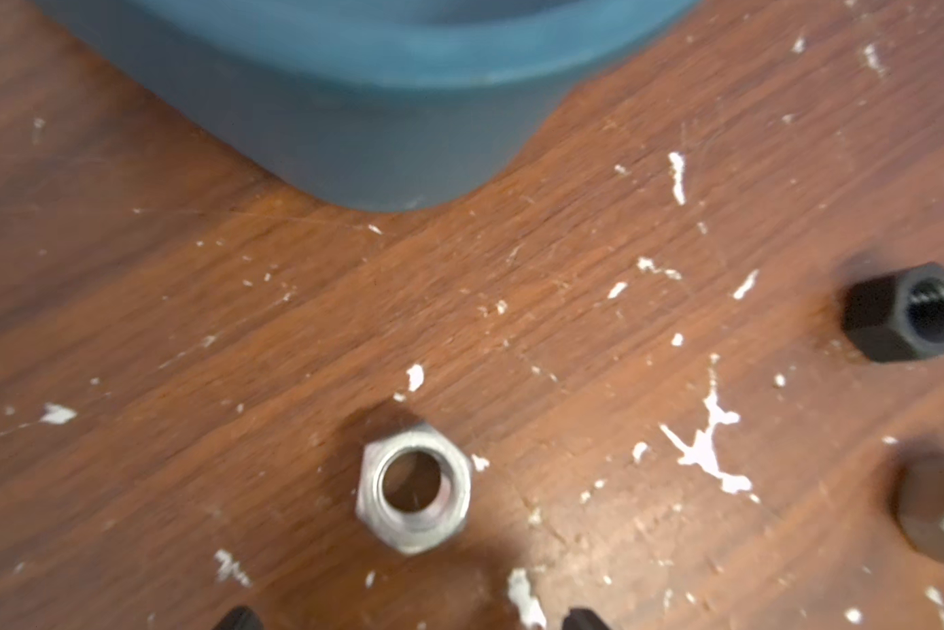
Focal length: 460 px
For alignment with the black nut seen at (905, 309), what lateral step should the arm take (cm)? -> right: 12.3 cm
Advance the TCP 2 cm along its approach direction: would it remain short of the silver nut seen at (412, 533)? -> nope
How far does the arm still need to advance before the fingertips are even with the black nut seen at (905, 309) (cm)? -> 4.3 cm
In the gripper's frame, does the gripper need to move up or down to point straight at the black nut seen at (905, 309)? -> up
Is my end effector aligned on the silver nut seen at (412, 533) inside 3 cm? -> yep
